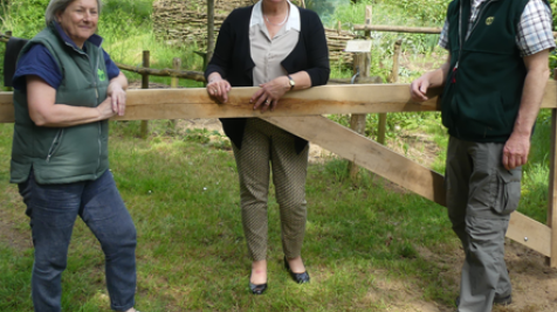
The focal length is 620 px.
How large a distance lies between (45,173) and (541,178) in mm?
4118

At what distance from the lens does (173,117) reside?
292cm

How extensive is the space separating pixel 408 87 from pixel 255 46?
2.59ft

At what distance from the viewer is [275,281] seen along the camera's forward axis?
362 cm

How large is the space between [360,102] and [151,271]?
1687mm

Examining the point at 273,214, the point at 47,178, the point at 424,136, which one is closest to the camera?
the point at 47,178

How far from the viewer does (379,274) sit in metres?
3.81

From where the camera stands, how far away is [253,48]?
3.14m

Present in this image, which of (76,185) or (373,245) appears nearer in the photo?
(76,185)

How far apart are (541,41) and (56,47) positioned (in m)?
1.97

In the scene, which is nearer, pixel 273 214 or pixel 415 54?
pixel 273 214

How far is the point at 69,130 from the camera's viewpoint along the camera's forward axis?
2.53 meters

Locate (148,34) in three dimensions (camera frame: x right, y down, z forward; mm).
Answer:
(-3231, -3012, 15166)

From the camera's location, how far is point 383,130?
5743mm

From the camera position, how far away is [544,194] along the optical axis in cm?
497

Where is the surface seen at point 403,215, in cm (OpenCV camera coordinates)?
(94, 45, 477)

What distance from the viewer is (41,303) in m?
2.78

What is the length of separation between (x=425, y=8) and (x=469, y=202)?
1167 cm

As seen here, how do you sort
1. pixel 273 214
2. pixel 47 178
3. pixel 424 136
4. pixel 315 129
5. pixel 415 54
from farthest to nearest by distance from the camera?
pixel 415 54 > pixel 424 136 > pixel 273 214 > pixel 315 129 > pixel 47 178

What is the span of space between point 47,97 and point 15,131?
0.27 m

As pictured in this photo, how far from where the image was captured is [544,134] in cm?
612

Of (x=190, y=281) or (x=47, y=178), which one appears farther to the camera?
(x=190, y=281)

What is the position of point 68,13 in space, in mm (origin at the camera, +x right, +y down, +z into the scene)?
(-862, -586, 2497)
